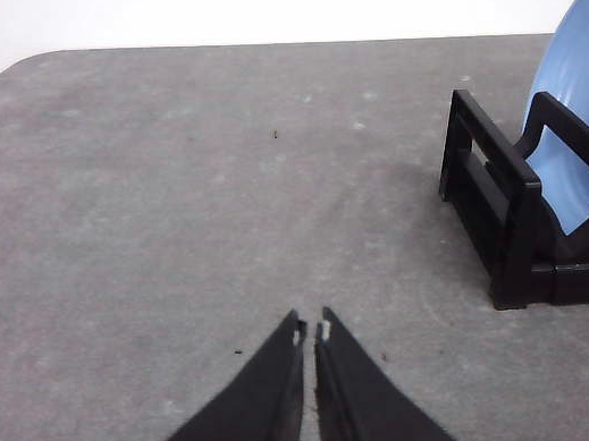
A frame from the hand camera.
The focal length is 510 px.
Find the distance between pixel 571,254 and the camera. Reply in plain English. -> From the lens, pixel 571,254 is about 27.0 centimeters away.
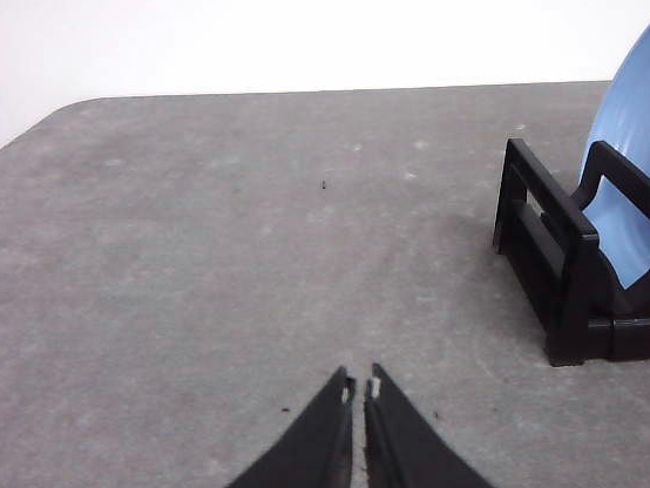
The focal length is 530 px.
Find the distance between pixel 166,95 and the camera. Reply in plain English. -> From the lens, pixel 166,95 is about 73.9 centimeters away.
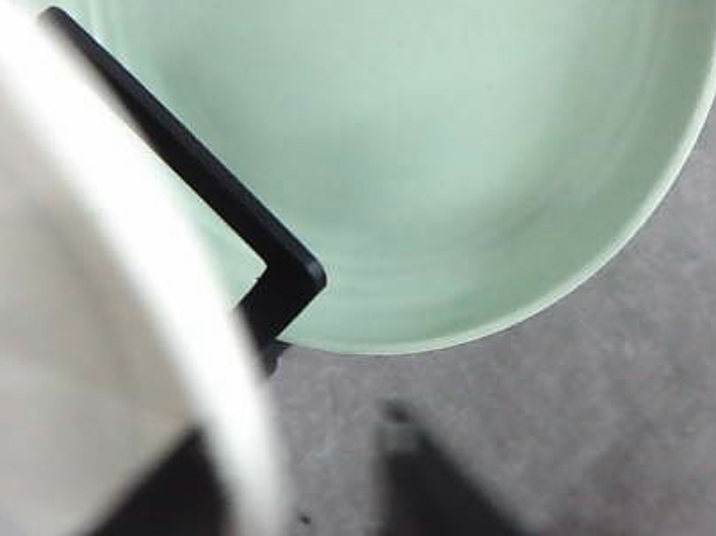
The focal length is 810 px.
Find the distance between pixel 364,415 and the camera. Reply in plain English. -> From the lens, pixel 364,415 is about 28.9 centimeters away.
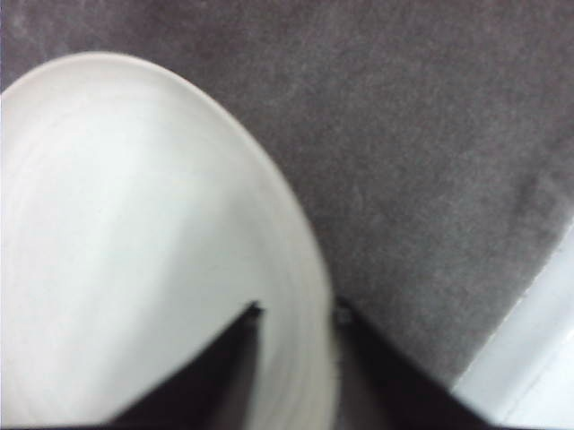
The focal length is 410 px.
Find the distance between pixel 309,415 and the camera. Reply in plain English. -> From the lens, pixel 309,415 is about 16.0 centimeters away.
